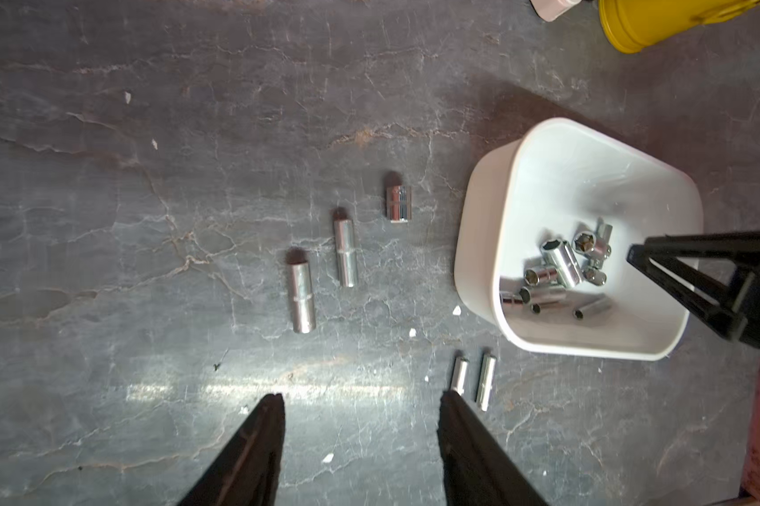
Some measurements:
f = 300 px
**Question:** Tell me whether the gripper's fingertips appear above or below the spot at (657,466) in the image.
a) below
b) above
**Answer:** b)

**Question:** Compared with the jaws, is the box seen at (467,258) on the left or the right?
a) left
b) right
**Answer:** b)

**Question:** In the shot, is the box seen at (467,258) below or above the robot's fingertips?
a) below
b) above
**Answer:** b)

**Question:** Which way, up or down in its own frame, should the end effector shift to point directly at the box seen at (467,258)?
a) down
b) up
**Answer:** a)

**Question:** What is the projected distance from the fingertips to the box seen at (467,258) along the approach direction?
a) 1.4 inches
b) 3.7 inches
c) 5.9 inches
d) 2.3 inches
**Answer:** c)

